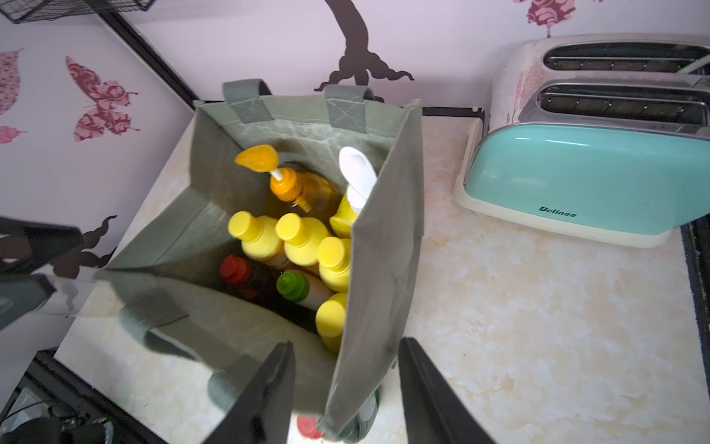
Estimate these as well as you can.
Input: Which side of the strap handle at (x=346, y=97), right or left from the camera's view, is nearer to the red cap at (x=235, y=269) for a hand to reach in?
Output: left
Input: If the strap handle at (x=346, y=97) were pushed sideways until it fit snugly against the red cap at (x=235, y=269), which way would it travel in the photo, left or right?
Output: left
